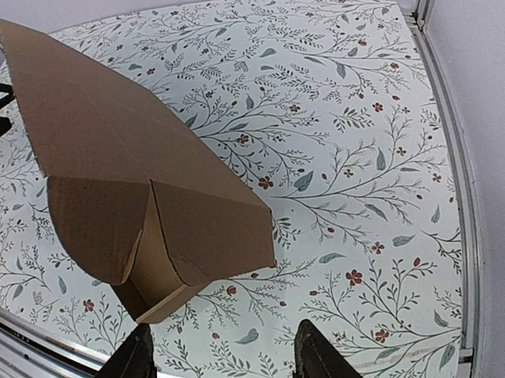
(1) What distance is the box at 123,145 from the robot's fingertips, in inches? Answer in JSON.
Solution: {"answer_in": 4.8}
